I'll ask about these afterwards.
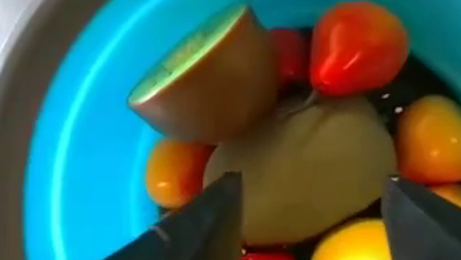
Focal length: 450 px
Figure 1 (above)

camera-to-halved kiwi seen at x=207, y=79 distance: 13.0 centimetres
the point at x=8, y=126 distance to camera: 15.1 centimetres
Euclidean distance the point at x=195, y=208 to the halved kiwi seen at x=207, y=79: 5.3 centimetres
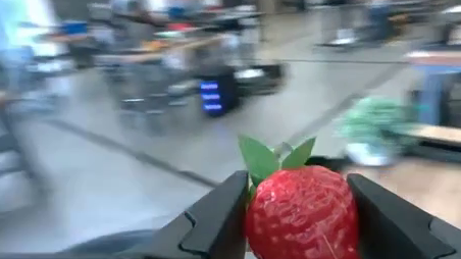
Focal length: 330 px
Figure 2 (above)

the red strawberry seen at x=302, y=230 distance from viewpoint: 7.7 centimetres
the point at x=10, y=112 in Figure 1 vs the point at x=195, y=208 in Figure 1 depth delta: 6.4 centimetres
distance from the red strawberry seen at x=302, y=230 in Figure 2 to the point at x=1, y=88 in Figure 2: 310.5 centimetres
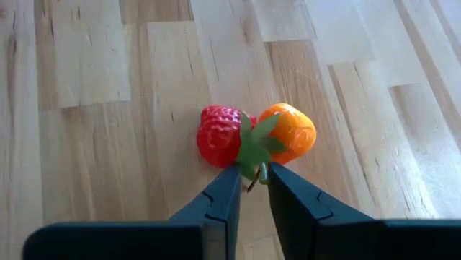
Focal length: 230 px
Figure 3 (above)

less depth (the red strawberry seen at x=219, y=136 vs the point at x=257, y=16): The red strawberry seen at x=219, y=136
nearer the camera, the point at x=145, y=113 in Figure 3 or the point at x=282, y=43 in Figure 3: The point at x=145, y=113 in Figure 3
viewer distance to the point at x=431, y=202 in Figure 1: 8.4 centimetres
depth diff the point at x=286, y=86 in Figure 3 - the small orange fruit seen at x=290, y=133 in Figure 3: 4.1 centimetres
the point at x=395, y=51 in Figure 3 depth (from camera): 18.9 centimetres
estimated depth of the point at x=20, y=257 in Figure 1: 15.8 centimetres
